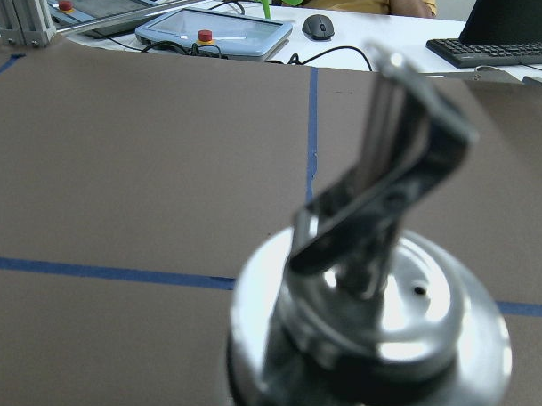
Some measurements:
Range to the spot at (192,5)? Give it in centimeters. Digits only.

102.4

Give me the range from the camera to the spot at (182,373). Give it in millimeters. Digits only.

236

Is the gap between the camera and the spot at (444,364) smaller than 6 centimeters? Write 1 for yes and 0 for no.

0

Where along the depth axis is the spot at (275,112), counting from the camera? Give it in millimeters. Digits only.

480

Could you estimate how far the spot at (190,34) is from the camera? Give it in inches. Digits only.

34.2

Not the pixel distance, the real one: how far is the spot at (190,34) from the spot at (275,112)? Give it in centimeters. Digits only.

49.4

